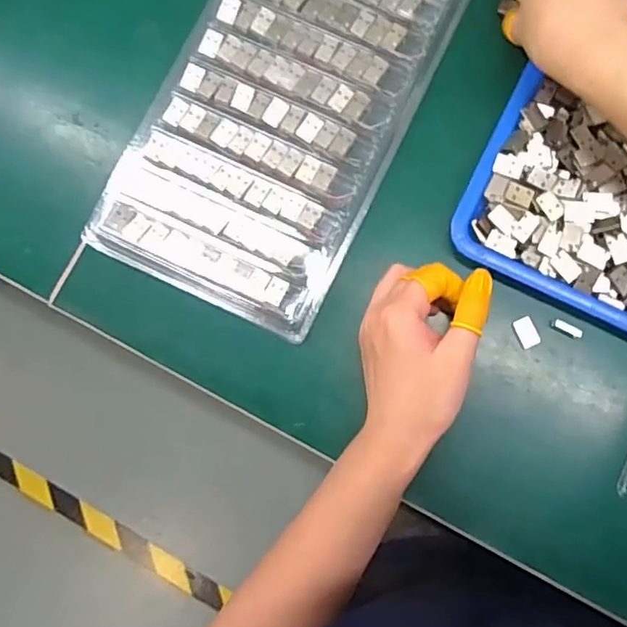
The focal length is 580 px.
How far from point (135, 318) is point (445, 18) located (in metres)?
0.304

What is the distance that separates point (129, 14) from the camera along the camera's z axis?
1.546ft

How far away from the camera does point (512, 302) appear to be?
0.377m

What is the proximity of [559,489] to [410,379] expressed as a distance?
0.446 ft

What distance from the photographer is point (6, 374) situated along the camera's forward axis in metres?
1.261

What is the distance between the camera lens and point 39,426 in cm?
121.4

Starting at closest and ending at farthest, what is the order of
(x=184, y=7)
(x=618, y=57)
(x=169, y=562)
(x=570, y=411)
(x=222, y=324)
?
1. (x=618, y=57)
2. (x=570, y=411)
3. (x=222, y=324)
4. (x=184, y=7)
5. (x=169, y=562)

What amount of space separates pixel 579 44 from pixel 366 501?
0.285 meters

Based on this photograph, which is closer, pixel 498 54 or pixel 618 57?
pixel 618 57

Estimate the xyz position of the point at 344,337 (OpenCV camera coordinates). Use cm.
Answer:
(2.3, 1.6, 40.0)

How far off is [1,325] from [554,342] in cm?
116.2

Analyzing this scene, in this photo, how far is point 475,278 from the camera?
340 mm

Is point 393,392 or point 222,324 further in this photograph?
point 222,324

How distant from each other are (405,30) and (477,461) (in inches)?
11.93

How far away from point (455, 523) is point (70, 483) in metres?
1.012

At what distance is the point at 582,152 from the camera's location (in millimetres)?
350

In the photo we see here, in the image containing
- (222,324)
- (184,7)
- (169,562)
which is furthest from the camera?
(169,562)

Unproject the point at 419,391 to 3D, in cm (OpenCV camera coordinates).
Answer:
(6.2, 4.5, 33.0)

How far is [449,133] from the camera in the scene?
40.3cm

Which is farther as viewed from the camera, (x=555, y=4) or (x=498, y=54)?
(x=498, y=54)

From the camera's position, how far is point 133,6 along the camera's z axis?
1.547 ft

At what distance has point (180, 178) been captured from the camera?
1.347 ft

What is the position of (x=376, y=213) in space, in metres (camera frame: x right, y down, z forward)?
(0.046, -0.070, 0.401)
